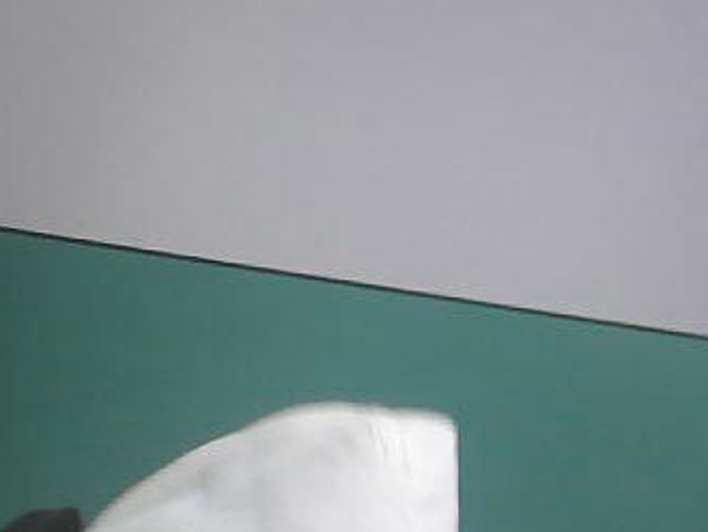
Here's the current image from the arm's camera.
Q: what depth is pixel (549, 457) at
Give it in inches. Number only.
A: 14.5
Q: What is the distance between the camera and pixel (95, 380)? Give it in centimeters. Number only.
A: 35.2
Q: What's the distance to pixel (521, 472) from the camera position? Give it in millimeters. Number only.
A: 361
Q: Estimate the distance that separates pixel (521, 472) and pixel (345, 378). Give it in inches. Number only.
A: 2.7
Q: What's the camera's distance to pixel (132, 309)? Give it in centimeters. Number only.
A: 37.2
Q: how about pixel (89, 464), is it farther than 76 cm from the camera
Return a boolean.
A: false
